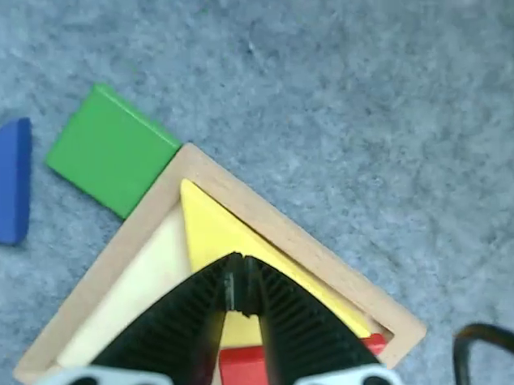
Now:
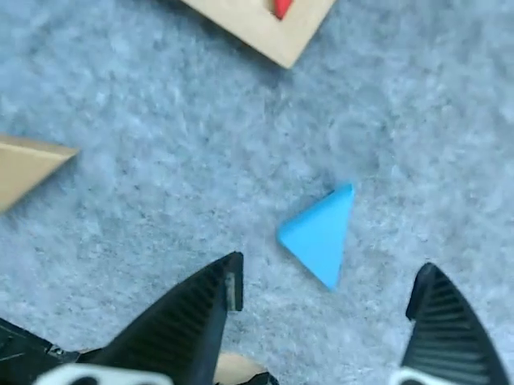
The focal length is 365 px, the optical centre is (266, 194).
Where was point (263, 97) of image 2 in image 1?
out of view
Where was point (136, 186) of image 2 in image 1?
out of view
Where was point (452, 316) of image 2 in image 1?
on the gripper
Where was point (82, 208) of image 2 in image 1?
out of view
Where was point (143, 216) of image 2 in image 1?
out of view
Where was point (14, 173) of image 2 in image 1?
out of view
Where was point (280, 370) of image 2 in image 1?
out of view
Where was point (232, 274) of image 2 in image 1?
on the gripper
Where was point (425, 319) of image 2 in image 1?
on the gripper
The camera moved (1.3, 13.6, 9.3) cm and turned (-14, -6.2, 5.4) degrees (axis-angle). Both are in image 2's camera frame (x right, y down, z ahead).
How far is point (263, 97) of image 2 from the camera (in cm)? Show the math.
Same point in image 1: out of view, so can't triangulate
Estimated depth ≈ 11.9 cm
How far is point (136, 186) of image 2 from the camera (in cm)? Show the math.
Same point in image 1: out of view, so can't triangulate
Estimated depth ≈ 13.6 cm
